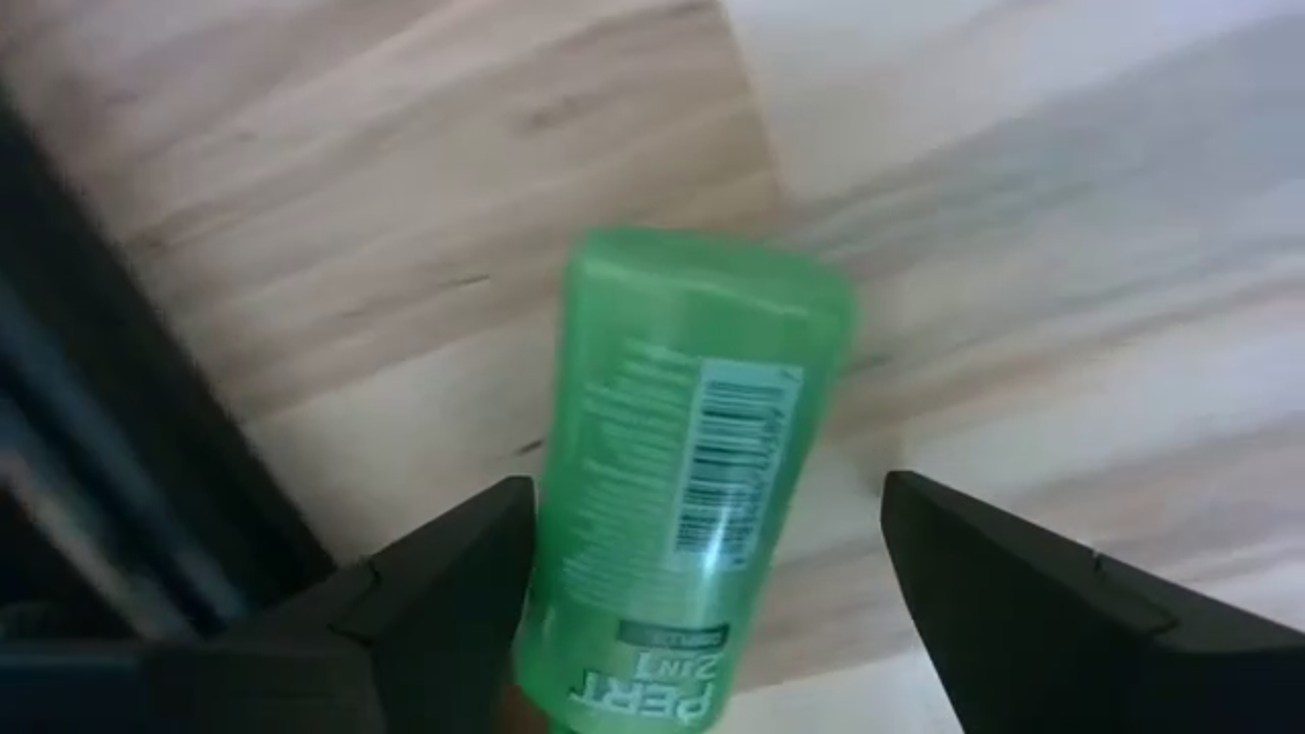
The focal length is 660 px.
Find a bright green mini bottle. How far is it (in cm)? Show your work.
Pixel: (684, 480)
Endpoints: (542, 471), (788, 506)
Size in the image = sqrt((788 - 542)^2 + (506 - 471)^2) = 248 px
Physical size ≈ 3.6 cm
Distance = focal length * physical size / size in the image = 660 * 3.6 / 248 = 9.6 cm
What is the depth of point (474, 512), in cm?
8.8
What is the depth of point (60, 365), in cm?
10.8
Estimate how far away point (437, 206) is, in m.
0.11
